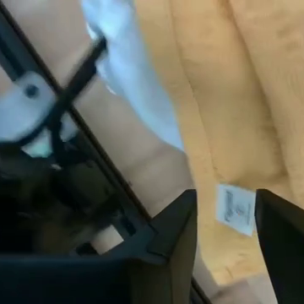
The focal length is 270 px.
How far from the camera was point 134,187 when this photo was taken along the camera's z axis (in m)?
0.227

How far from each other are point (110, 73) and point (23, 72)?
7.9 cm

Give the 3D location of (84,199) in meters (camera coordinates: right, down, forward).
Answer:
(-0.039, 0.028, 0.168)

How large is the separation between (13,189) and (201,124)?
98 millimetres

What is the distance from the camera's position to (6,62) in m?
0.213

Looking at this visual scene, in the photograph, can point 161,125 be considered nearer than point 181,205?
No

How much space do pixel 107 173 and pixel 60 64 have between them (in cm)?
9.4

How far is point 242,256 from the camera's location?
166 millimetres

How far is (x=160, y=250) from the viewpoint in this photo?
6.1cm

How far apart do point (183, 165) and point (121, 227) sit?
6.6 cm

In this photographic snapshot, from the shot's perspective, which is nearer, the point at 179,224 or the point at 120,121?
the point at 179,224

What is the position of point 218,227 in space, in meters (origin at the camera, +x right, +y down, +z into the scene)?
(0.041, 0.046, 0.163)

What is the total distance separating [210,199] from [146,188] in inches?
2.94

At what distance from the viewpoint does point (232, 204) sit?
155 mm

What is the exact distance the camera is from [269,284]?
8.56 inches

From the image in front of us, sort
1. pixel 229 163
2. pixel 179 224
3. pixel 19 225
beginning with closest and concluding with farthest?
pixel 179 224 → pixel 19 225 → pixel 229 163

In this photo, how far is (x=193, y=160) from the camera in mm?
162

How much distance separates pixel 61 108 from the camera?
0.172m

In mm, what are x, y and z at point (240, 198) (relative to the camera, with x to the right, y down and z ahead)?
(51, 27, 152)

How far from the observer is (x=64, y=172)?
175 mm

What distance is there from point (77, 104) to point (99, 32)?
76mm

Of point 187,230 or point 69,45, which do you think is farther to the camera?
point 69,45

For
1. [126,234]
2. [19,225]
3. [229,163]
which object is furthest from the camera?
[126,234]
